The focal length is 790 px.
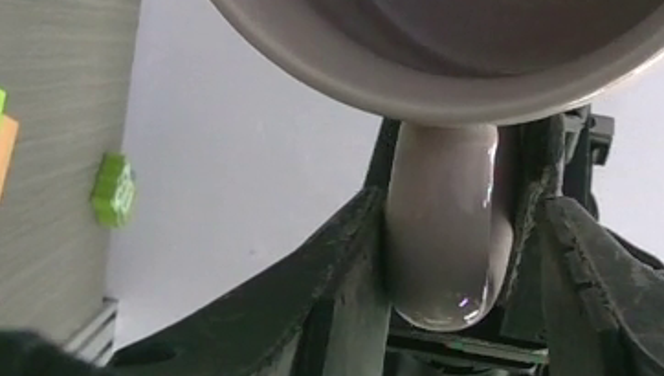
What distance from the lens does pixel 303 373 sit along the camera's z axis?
77 mm

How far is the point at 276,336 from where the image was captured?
0.269 ft

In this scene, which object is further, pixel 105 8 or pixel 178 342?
pixel 105 8

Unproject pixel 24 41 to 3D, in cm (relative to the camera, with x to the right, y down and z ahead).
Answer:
(-19.9, -9.9, 55.8)

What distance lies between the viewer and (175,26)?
2.658ft

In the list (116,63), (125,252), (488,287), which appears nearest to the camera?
(488,287)

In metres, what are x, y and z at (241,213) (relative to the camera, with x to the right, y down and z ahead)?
(-0.088, 0.024, 0.844)

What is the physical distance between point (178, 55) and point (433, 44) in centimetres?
70.9

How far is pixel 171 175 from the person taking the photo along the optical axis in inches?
33.02

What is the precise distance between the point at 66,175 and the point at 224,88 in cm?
19.4

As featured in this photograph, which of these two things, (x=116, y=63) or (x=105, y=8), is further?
(x=116, y=63)

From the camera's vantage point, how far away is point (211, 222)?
84.7 centimetres

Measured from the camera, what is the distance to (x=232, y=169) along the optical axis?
2.740 ft

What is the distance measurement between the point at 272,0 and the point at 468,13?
0.114 feet

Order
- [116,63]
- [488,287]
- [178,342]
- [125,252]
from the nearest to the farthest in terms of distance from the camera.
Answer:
1. [178,342]
2. [488,287]
3. [116,63]
4. [125,252]

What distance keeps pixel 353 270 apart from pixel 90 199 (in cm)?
67.3

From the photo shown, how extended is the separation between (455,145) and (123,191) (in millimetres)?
680

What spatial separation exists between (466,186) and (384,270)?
1.9 cm

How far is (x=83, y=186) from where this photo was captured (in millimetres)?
725

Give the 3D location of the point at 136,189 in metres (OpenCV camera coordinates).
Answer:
(-0.190, -0.001, 0.842)

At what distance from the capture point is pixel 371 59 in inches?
4.65

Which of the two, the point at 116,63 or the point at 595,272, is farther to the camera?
the point at 116,63

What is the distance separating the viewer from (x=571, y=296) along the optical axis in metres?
0.094
